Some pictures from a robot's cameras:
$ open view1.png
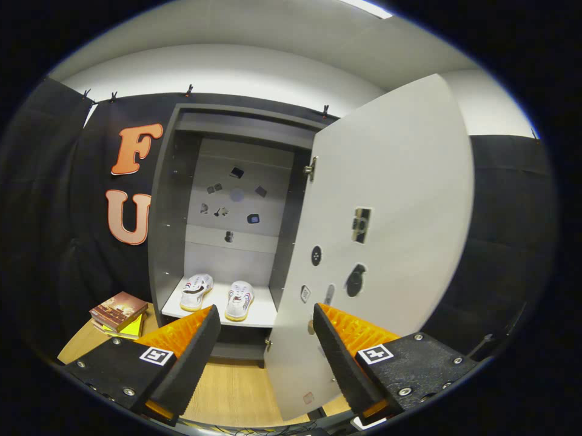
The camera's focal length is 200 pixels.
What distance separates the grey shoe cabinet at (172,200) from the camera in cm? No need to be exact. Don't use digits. Forty-seven centimetres
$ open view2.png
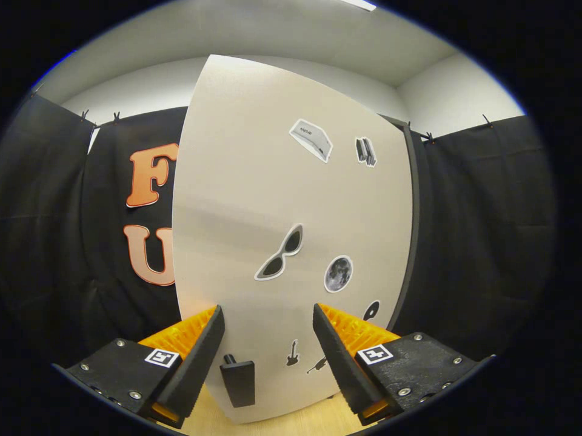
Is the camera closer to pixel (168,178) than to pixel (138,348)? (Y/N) N
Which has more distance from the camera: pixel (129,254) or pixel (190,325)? Pixel (129,254)
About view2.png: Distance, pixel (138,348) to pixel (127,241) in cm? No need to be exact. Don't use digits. Eighty centimetres
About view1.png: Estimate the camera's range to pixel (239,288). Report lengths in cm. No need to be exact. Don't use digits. Sixty-two centimetres
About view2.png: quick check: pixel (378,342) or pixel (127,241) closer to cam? Pixel (378,342)
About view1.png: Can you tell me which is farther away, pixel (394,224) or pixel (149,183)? Pixel (149,183)
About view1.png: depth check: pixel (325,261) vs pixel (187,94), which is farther Pixel (187,94)
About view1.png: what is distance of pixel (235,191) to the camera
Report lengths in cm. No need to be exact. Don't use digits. Seventy centimetres
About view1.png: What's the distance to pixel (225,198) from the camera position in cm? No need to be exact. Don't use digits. Seventy centimetres
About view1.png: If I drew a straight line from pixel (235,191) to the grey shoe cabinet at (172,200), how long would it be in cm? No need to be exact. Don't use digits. Twenty-seven centimetres
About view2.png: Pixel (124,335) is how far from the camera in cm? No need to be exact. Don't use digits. Fifty-seven centimetres
